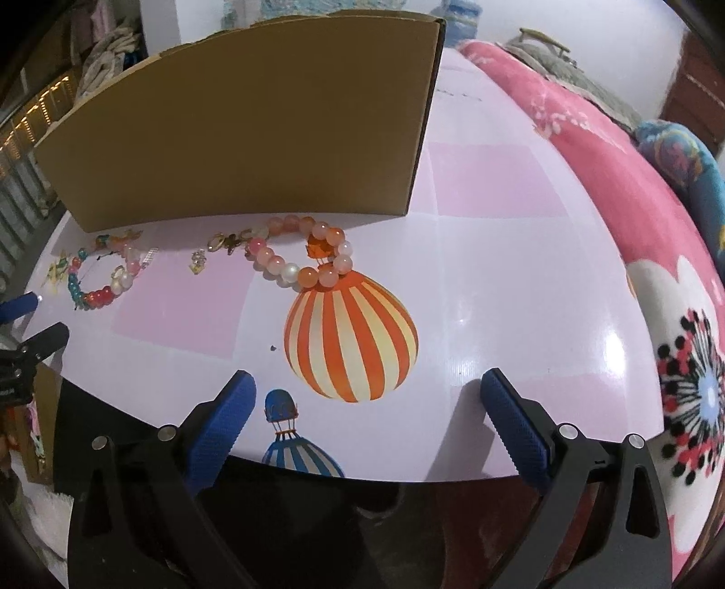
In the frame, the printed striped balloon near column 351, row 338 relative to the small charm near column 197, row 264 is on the right.
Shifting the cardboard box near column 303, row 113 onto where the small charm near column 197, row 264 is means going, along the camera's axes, 0.071 metres left, 0.061 metres down and 0.039 metres forward.
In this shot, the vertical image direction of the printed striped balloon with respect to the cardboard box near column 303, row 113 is down.
